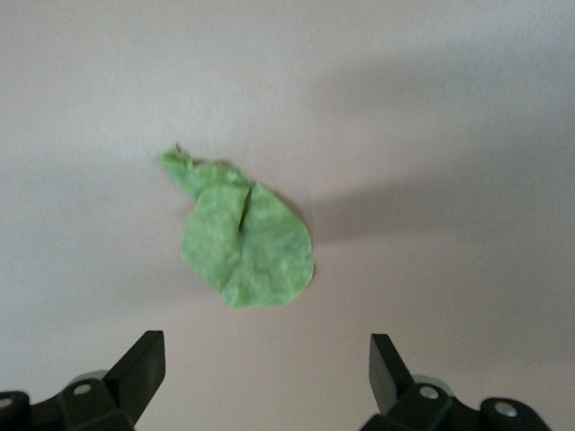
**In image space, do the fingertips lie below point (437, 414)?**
No

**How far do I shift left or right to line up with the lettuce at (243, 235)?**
Left by 27 millimeters

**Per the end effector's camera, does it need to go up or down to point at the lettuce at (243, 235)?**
Up

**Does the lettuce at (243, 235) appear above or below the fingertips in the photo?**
Above

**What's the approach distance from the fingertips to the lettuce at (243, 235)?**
114 millimeters

